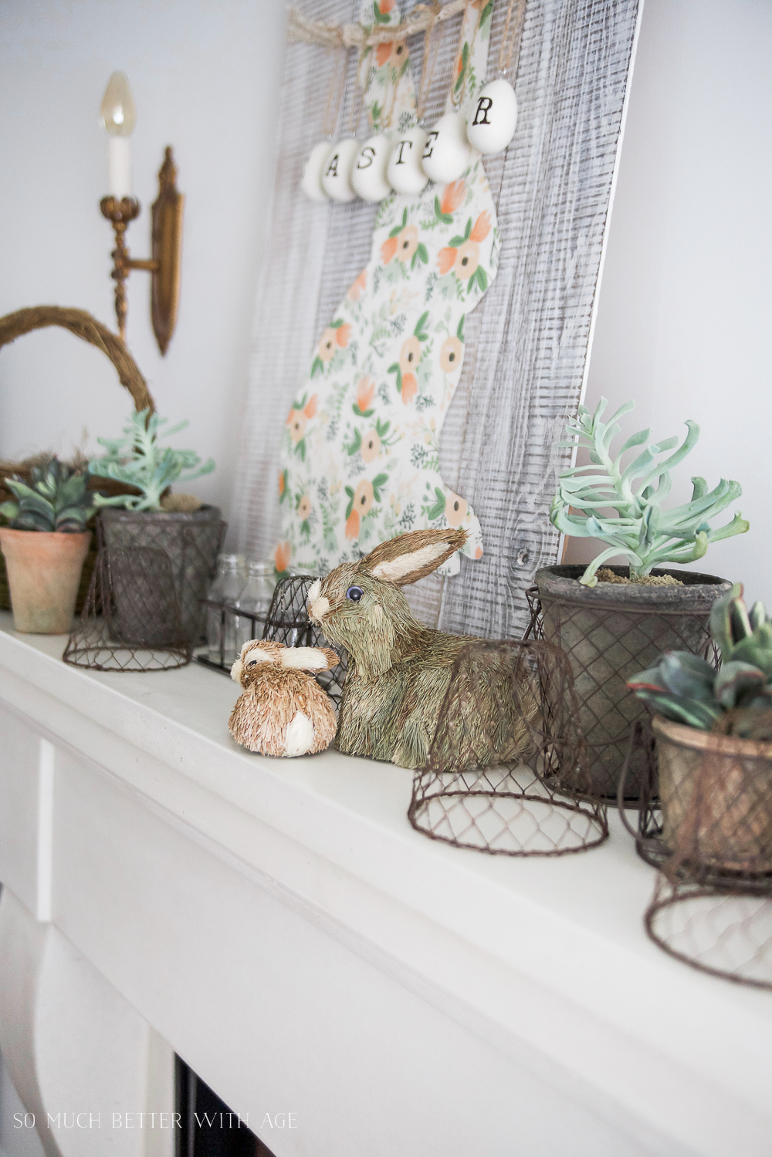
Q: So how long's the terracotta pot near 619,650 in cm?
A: 15.1
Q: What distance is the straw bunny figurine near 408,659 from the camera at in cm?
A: 83.1
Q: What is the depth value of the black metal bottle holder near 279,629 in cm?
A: 97.3
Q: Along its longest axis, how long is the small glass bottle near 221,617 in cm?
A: 10.5
